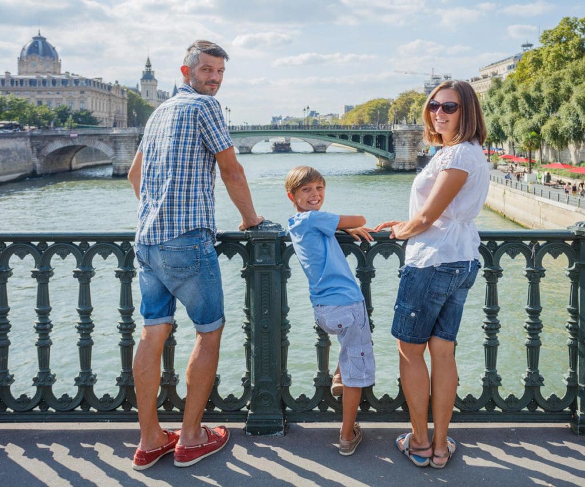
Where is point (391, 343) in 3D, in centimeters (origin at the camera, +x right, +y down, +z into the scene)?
(150, 152, 1009)

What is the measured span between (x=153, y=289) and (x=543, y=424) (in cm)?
184

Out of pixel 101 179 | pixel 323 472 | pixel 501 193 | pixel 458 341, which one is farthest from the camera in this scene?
pixel 101 179

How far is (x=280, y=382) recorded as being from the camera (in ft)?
10.0

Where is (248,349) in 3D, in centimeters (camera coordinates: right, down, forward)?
(-20, 49, 309)

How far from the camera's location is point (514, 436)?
288 cm

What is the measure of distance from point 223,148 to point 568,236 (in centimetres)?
155

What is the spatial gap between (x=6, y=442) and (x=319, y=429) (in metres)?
1.35

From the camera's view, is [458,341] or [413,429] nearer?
[413,429]

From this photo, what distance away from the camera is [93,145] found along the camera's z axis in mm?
52594

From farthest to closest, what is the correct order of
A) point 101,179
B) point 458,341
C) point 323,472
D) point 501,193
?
point 101,179 > point 501,193 > point 458,341 > point 323,472

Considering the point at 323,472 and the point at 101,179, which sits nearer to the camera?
the point at 323,472

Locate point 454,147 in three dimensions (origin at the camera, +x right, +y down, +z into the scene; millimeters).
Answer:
(600, -355, 2459)

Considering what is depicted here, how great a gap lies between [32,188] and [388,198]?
70.4ft

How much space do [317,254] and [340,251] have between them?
123 mm

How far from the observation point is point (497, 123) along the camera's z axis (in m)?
41.2

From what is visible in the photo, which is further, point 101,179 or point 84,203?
point 101,179

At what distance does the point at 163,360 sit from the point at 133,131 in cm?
5275

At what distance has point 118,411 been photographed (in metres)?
3.05

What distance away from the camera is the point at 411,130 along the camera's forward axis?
55.3 m

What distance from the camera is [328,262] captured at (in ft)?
8.71

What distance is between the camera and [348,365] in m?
2.73

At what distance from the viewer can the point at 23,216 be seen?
87.6 ft
